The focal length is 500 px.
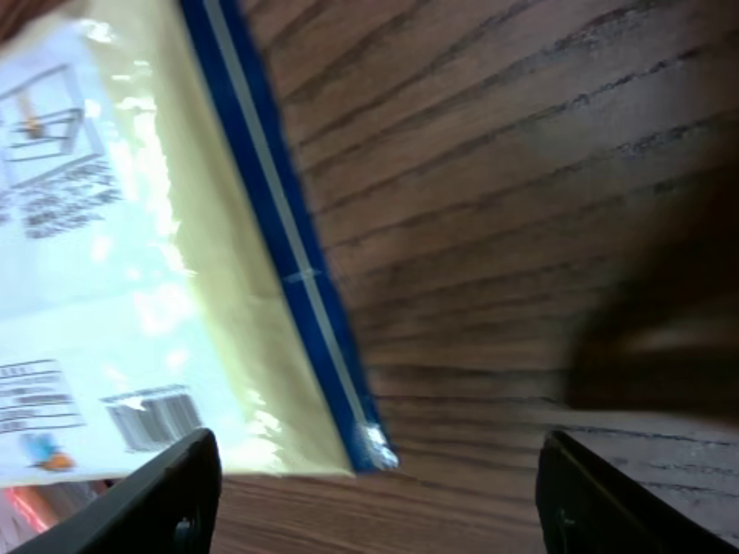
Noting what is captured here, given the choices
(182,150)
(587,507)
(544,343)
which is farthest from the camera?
(182,150)

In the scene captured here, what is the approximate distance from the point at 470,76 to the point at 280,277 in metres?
0.07

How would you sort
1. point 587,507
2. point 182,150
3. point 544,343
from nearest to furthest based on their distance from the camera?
point 587,507 < point 544,343 < point 182,150

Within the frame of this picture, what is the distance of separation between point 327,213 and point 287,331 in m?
0.04

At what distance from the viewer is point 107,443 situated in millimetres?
174

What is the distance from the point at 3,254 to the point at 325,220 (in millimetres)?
116

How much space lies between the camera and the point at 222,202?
126 mm

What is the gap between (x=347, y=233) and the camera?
0.12 m

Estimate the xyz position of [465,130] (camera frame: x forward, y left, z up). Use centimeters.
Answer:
(9.1, -1.8, 2.7)

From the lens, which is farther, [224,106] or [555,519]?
[224,106]

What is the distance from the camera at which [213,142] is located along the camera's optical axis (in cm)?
12.0

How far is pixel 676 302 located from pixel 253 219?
93 millimetres

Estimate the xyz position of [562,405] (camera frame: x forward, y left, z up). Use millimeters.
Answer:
(102, -40, -27)

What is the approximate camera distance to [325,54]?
0.329 ft

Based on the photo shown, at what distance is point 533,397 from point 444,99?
6.4 centimetres

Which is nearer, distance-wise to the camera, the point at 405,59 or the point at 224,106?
the point at 405,59

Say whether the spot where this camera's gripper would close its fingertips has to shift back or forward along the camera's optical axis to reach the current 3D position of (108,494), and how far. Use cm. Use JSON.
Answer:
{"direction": "back", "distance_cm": 2.7}

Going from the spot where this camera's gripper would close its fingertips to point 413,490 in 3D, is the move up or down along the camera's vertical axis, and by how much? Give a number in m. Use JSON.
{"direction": "down", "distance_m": 0.024}

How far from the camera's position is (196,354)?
0.14m

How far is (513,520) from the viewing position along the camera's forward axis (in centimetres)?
12.2

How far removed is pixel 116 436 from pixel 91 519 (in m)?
0.12

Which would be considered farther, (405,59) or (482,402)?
(482,402)

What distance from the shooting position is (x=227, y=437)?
15.0cm

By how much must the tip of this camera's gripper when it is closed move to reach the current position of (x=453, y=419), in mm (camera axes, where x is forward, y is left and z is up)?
(25, -19, 0)

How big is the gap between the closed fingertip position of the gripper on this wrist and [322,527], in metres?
0.09

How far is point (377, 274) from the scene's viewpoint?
0.12 meters

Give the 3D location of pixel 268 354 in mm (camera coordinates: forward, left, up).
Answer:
(136, 27, -21)
